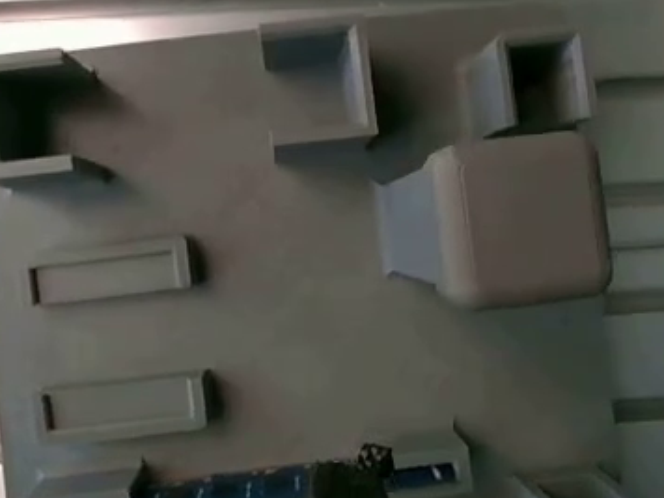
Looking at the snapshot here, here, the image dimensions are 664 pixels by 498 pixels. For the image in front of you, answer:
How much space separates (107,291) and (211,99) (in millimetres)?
76

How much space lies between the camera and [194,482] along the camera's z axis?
10.17 inches

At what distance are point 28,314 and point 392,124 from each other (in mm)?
145

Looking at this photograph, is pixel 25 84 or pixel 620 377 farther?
pixel 620 377

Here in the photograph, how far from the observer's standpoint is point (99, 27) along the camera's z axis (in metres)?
0.262

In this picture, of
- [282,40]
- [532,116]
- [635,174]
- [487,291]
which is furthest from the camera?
[635,174]

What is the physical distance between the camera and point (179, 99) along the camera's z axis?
25.9 cm

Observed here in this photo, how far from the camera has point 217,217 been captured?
0.260 meters

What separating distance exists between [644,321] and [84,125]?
0.216 metres

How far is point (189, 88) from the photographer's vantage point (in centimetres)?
25.9

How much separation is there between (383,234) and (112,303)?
98 mm

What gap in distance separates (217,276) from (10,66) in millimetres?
97

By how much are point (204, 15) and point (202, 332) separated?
0.115 metres

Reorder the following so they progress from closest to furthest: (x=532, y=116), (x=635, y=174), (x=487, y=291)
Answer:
(x=487, y=291) < (x=532, y=116) < (x=635, y=174)

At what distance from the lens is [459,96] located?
10.39 inches

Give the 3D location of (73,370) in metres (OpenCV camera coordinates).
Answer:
(-0.091, 0.042, 0.258)

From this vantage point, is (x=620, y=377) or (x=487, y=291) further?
(x=620, y=377)

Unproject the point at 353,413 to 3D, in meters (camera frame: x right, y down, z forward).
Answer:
(0.007, 0.058, 0.265)

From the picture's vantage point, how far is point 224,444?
26.3 cm

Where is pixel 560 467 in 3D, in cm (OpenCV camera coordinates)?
(8.1, 7.8, 27.1)

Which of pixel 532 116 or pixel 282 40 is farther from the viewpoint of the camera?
pixel 532 116

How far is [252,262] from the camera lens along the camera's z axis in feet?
0.858

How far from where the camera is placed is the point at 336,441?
0.871 ft
